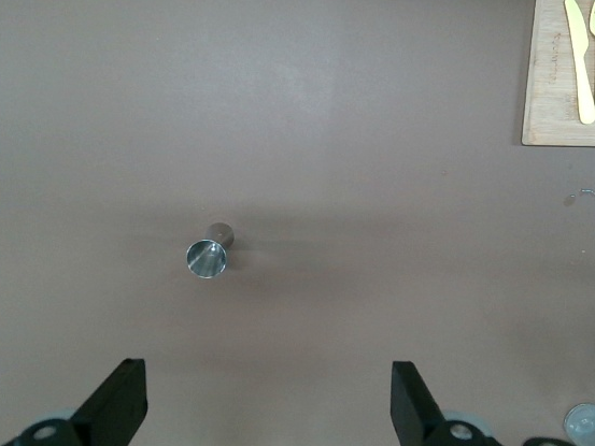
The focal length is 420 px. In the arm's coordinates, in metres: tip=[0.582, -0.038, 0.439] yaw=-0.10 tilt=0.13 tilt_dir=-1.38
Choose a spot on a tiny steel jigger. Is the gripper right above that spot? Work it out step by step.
Tiny steel jigger: at (209, 255)
Where the gripper would land: (278, 188)
Offset right in the picture: about -0.085 m
Offset up in the picture: about -0.064 m
Picture right, in the arm's axes = (cos(yaw), sin(yaw)) = (cos(-0.10), sin(-0.10)) = (0.995, -0.100)
Picture up, in the arm's axes = (-sin(yaw), cos(yaw)) = (0.100, 0.995)
Move = offset right * picture right + offset up * picture up = -0.085 * (0.995, -0.100) + (-0.064) * (0.100, 0.995) = (-0.091, -0.055) m
Goal = tip + move = (0.582, -0.038) + (-0.091, -0.055) = (0.491, -0.093) m
Length of the move = sqrt((-0.091)^2 + (-0.055)^2) = 0.106 m
Lined up (within 0.02 m)? 0.106 >= 0.02, so no
